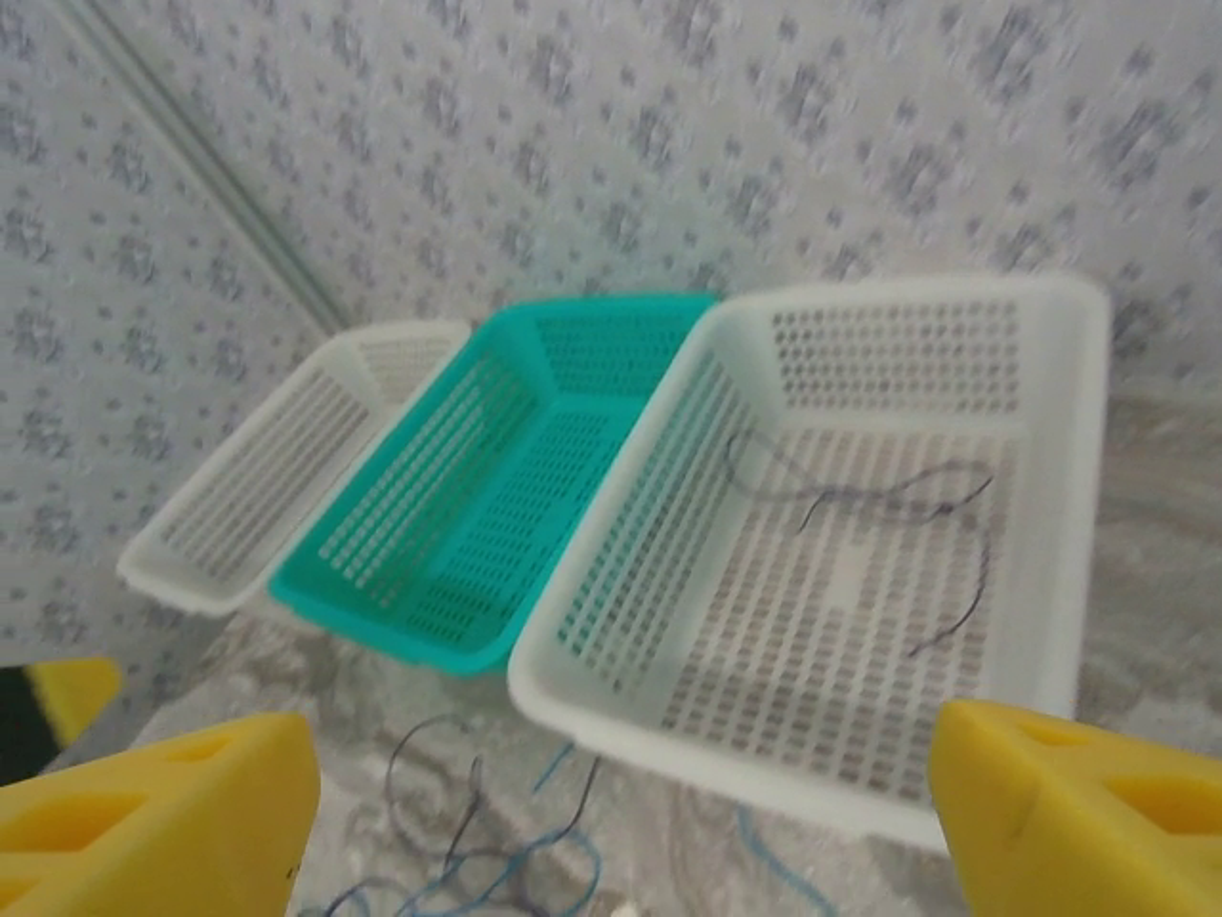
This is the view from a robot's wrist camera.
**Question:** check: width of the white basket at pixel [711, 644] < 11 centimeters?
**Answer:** no

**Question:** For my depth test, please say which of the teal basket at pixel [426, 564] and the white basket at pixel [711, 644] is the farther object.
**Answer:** the teal basket

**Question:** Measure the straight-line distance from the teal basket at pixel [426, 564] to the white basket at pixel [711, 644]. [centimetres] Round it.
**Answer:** 29 centimeters

